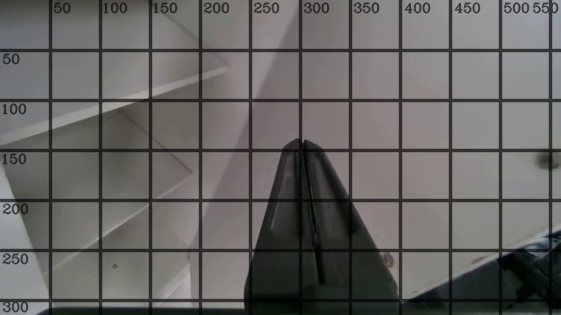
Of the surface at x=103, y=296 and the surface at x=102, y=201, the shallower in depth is the surface at x=102, y=201.
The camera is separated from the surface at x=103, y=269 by 61 cm.
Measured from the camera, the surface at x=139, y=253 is 65 cm away.
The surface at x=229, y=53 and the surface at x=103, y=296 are 55 cm apart.
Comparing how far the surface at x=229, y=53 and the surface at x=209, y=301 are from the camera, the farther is the surface at x=209, y=301.
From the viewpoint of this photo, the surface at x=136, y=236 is 66 cm away.
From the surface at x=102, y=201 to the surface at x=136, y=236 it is 22 cm.
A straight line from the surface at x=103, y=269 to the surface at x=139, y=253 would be 7 cm long.
